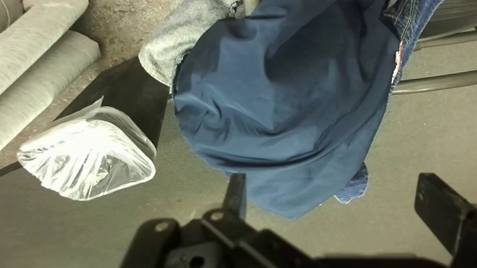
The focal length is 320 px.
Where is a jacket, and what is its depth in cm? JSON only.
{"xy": [276, 99], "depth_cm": 29.5}
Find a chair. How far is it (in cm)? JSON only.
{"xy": [469, 9], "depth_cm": 70.3}
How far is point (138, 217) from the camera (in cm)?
207.2
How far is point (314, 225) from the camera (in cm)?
217.5
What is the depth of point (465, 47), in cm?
131.2
